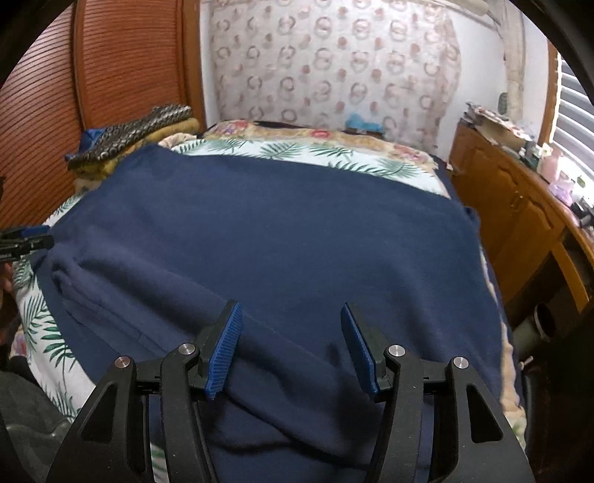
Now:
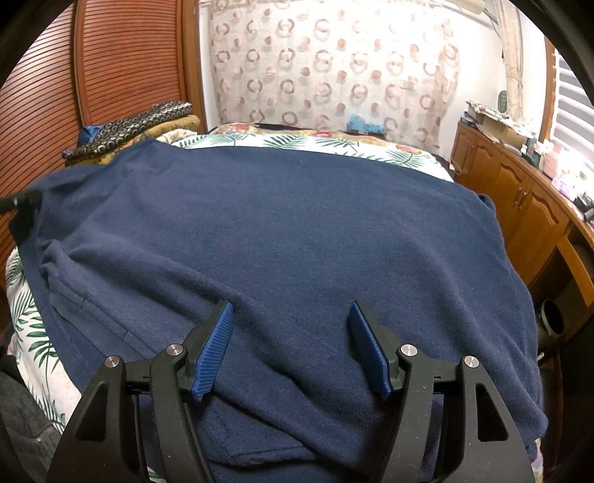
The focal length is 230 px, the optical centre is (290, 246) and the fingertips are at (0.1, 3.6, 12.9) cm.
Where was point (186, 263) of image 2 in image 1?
[188, 274]
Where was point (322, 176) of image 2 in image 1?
[314, 189]
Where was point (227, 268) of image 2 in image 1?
[225, 279]
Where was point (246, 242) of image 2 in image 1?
[242, 255]
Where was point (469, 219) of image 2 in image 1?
[449, 234]
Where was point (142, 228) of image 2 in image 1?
[148, 238]
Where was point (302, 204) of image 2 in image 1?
[293, 218]
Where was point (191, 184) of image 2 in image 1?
[191, 194]
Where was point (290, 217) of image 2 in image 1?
[282, 231]
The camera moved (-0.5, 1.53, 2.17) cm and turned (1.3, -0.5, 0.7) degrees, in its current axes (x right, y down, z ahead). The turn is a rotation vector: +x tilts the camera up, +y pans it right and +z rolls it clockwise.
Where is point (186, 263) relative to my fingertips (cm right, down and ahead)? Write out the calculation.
Same point in image 1: (188, 274)
Lens distortion: too large to triangulate
Estimated depth: about 14.3 cm
Right of the camera: about -7.0 cm
Down from the camera: about 1.1 cm
Offset = (right, down, depth) - fingertips = (-7.0, 1.1, 14.3) - (0.1, 3.6, 12.9) = (-7.1, -2.5, 1.4) cm
Between the fingers? no
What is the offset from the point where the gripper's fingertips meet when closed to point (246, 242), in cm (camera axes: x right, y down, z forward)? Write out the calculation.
Same point in image 1: (242, 255)
Lens distortion: small
With the camera's turn undone = (242, 255) rotated by (-1.3, 0.5, -0.7) degrees = (244, 261)
Parallax in y = 261 - 242 = 19 px
Pixels from centre = 261 - 246 = 15 px
Depth = (focal length * move down - pixels from centre * move ahead) / parallax = (230 * 1.53 - 15 * 2.17) / 19 = (351.9 - 32.55) / 19 = 319.35 / 19 = 16.8 cm
Right of the camera = (x - centre x) * depth / focal length = (246 - 290) * 16.8 / 230 = -3.2 cm
Down from the camera = (y - centre y) * depth / focal length = (242 - 246) * 16.8 / 230 = -0.3 cm
Offset = (right, down, depth) - fingertips = (-3.2, -0.3, 16.8) - (0.1, 3.6, 12.9) = (-3.3, -3.9, 3.9) cm
Between the fingers? no
